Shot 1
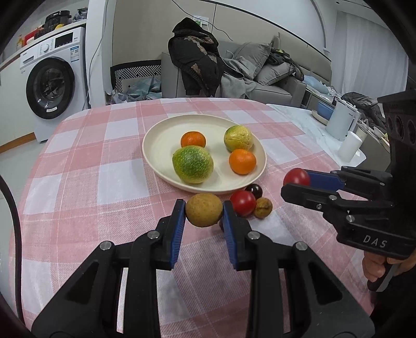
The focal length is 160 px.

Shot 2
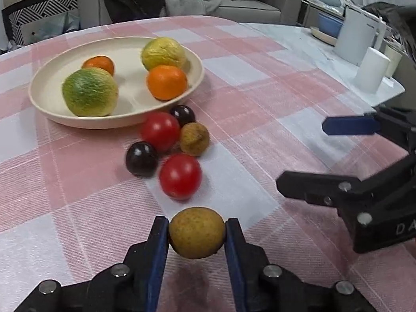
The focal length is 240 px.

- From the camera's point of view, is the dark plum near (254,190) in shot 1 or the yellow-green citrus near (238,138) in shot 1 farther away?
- Between the yellow-green citrus near (238,138) in shot 1 and the dark plum near (254,190) in shot 1, the greater distance from the camera belongs to the yellow-green citrus.
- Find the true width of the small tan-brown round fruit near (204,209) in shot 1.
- The small tan-brown round fruit near (204,209) in shot 1 is roughly 2.6 centimetres across.
